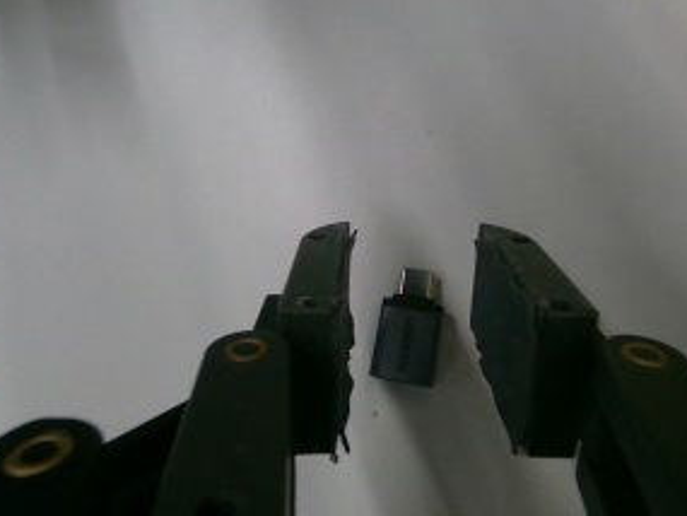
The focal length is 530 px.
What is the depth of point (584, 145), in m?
0.14
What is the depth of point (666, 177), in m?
0.13
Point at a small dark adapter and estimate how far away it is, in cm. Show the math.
Pixel: (413, 312)
Edges: (401, 382), (419, 270)
Size in pixels = √((419 - 401)² + (382 - 270)²) = 113 px
Real size ≈ 2.6 cm
Distance from the camera = focal length × real size / size in pixels = 530 × 2.6 / 113 = 12.2 cm
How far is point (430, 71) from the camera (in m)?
0.15
